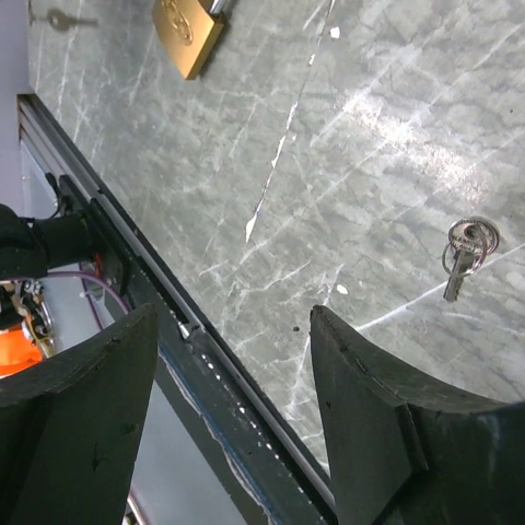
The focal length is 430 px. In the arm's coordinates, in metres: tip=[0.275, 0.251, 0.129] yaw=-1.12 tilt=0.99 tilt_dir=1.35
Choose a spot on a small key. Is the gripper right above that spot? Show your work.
Small key: at (465, 257)
Spot straight below the gripper: (415, 250)
Gap right in the image ≈ 0.025 m
Gap up in the image ≈ 0.002 m
Image right, in the arm's axes = (cos(yaw), sin(yaw)) = (cos(-1.12), sin(-1.12)) = (0.436, -0.900)
Image up, in the arm's axes = (-sin(yaw), cos(yaw)) = (0.900, 0.436)
Move = gap right × image right + gap up × image up = 0.025 × (0.436, -0.900) + 0.002 × (0.900, 0.436) = (0.013, -0.022) m
Goal = tip + move = (0.275, 0.251) + (0.013, -0.022) = (0.288, 0.229) m
Length of the move = √(0.013² + (-0.022)²) = 0.026 m
Lined up (within 0.02 m)? 0.026 ≥ 0.02, so no
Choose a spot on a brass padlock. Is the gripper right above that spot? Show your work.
Brass padlock: at (188, 24)
Spot straight below the gripper: (415, 250)
Gap right in the image ≈ -0.170 m
Gap up in the image ≈ 0.124 m
Image right, in the arm's axes = (cos(yaw), sin(yaw)) = (cos(-1.12), sin(-1.12)) = (0.436, -0.900)
Image up, in the arm's axes = (-sin(yaw), cos(yaw)) = (0.900, 0.436)
Move = gap right × image right + gap up × image up = -0.170 × (0.436, -0.900) + 0.124 × (0.900, 0.436) = (0.037, 0.207) m
Goal = tip + move = (0.275, 0.251) + (0.037, 0.207) = (0.312, 0.458) m
Length of the move = √(0.037² + 0.207²) = 0.210 m
Lined up (within 0.02 m)? 0.210 ≥ 0.02, so no
